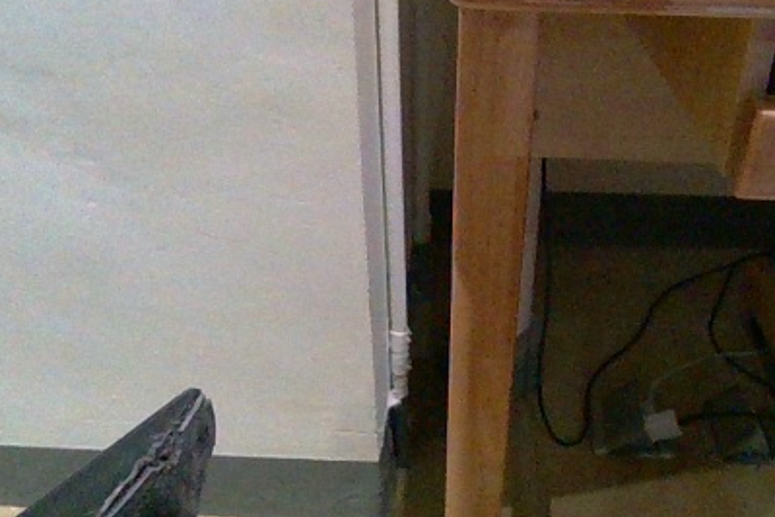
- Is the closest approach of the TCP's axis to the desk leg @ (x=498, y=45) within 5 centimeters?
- yes
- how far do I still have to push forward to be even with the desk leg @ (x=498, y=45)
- Something like 11.2 inches.
